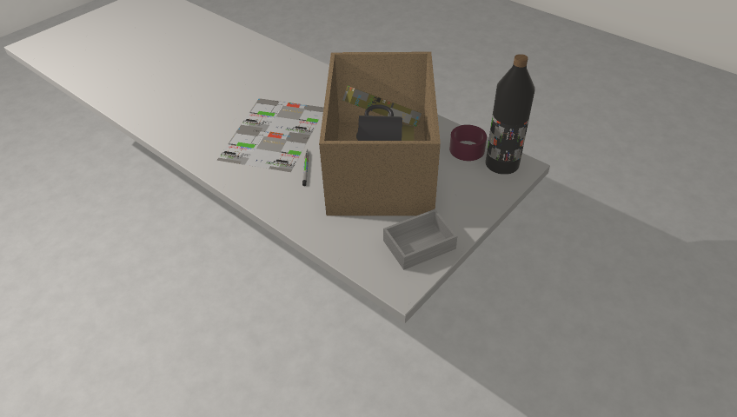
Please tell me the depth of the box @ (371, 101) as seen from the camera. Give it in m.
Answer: 1.5m
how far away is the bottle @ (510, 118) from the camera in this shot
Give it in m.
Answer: 1.4m
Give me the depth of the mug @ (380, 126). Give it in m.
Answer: 1.4m
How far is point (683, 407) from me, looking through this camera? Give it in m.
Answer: 1.9m
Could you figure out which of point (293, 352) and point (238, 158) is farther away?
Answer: point (293, 352)
